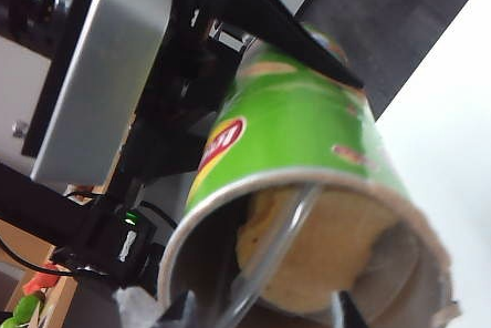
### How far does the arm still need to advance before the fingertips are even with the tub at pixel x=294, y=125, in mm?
62

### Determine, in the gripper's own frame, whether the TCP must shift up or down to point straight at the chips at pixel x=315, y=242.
down

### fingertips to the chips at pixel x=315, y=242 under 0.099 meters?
yes

